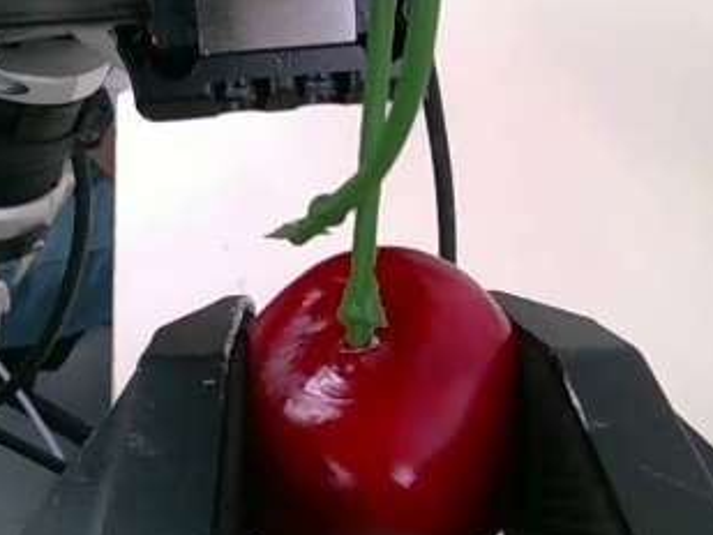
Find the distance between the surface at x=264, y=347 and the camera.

about 8 cm

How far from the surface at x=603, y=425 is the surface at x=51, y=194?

about 24 cm

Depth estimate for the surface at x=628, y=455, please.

about 7 cm

